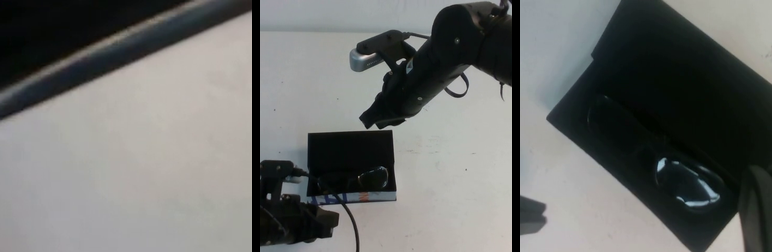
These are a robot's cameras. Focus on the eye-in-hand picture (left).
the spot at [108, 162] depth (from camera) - 151 millimeters
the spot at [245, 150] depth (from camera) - 174 millimeters
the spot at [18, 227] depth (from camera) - 136 millimeters
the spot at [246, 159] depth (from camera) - 173 millimeters
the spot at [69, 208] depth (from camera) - 143 millimeters
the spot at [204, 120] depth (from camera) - 169 millimeters
